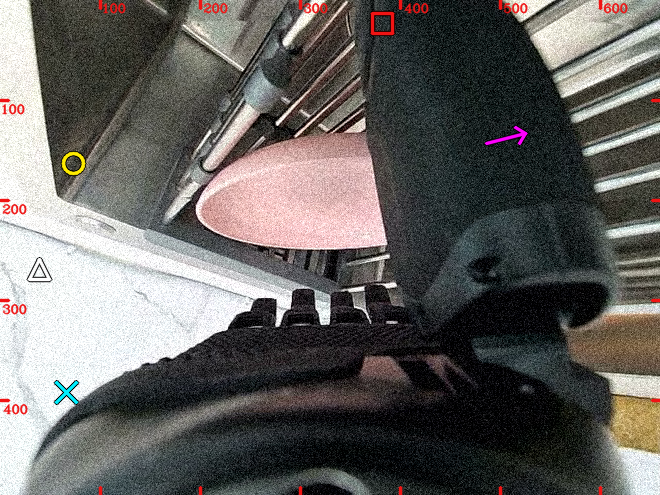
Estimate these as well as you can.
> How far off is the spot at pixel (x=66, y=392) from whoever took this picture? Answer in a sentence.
The range from the camera to the spot at pixel (x=66, y=392) is 316 mm.
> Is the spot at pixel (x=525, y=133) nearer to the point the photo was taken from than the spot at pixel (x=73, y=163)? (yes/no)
Yes
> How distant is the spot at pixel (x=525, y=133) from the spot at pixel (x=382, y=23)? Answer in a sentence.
The vector from the spot at pixel (x=382, y=23) to the spot at pixel (x=525, y=133) has a length of 37 mm.
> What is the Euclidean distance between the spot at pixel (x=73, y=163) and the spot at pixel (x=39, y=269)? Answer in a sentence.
The straight-line distance between the spot at pixel (x=73, y=163) and the spot at pixel (x=39, y=269) is 183 mm.
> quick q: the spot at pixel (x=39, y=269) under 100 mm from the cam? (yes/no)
No
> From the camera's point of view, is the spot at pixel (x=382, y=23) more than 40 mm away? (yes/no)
Yes
